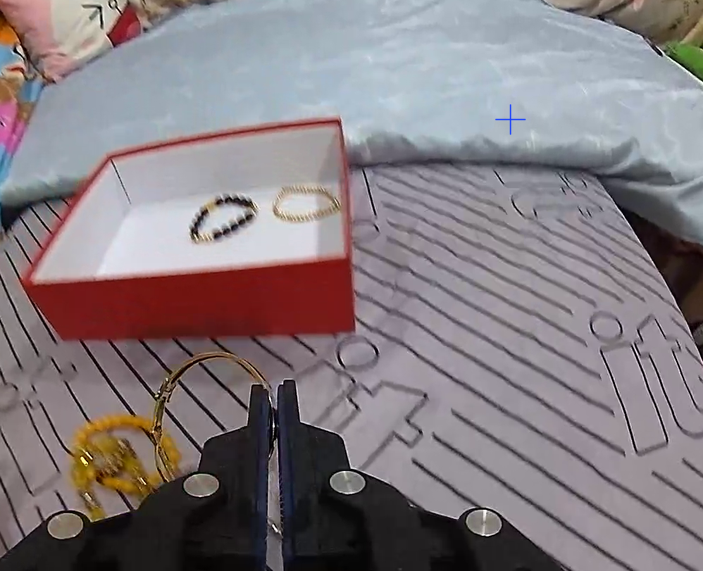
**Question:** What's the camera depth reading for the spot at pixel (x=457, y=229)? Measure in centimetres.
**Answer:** Approximately 34.8 cm.

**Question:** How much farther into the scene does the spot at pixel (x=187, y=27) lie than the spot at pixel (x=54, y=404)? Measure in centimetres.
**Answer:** Estimated 58.5 cm.

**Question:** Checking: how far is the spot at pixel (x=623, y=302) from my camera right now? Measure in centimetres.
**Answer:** It's 28.2 cm away.

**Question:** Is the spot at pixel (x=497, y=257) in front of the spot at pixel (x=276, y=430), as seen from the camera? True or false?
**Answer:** false

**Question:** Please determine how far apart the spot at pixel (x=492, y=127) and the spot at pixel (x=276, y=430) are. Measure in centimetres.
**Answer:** roughly 40.1 cm

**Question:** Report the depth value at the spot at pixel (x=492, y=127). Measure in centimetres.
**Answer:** Looks like 41.1 cm.

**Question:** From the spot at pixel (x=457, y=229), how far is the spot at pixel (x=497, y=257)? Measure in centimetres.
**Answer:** My estimate is 4.3 cm.

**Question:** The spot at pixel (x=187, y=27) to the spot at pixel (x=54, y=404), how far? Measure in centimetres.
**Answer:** Looks like 91.6 cm.

